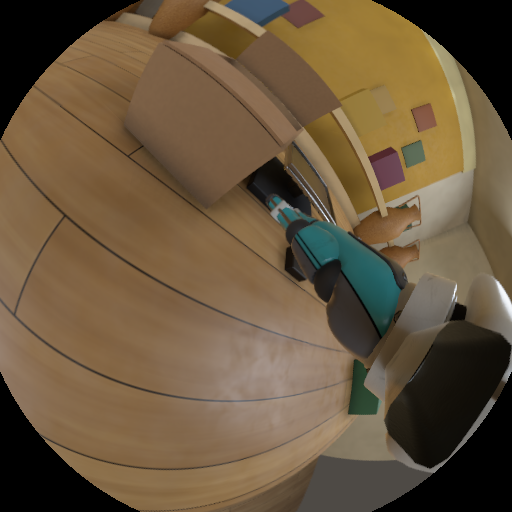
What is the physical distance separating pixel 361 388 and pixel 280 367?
43.1 cm

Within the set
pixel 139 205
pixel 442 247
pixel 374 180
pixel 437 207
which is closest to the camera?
pixel 139 205

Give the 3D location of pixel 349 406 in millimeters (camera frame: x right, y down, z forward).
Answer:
(297, 479, 326)

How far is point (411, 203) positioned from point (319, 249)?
7.305 feet

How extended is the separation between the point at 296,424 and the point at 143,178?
1.278 ft

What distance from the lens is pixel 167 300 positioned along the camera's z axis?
0.401ft

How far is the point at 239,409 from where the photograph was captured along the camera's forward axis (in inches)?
4.95

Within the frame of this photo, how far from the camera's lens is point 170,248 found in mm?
138

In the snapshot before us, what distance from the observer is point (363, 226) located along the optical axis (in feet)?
3.531

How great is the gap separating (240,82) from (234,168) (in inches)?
3.34

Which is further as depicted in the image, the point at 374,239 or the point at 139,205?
the point at 374,239

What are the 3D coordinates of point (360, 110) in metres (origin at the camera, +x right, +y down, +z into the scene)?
(0.521, -0.726, 0.503)

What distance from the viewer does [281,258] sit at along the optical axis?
26.4cm

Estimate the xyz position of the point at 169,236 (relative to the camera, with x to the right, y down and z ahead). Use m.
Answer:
(-0.079, -0.018, 0.140)

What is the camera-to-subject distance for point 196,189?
0.537 ft

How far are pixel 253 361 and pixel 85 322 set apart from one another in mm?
165

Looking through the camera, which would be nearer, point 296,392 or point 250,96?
point 250,96

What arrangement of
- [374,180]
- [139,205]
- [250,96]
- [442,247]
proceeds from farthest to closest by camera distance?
[442,247] > [374,180] > [139,205] > [250,96]

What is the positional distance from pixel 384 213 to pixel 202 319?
128.3cm

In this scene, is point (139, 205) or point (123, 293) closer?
point (123, 293)

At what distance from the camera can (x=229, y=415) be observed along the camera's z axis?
0.378 ft

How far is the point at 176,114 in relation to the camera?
0.328 feet

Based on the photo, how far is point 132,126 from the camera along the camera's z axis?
0.114 metres
